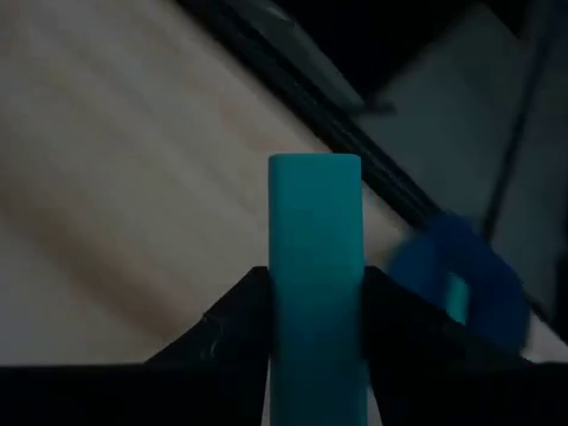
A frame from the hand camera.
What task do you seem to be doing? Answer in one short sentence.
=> I seem to be holding a long teal object in my gripper, perhaps to move it somewhere.
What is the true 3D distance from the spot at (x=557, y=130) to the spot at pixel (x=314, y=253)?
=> roughly 326.7 cm
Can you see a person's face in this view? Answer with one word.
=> No
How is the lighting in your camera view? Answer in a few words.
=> Very dim and dark.
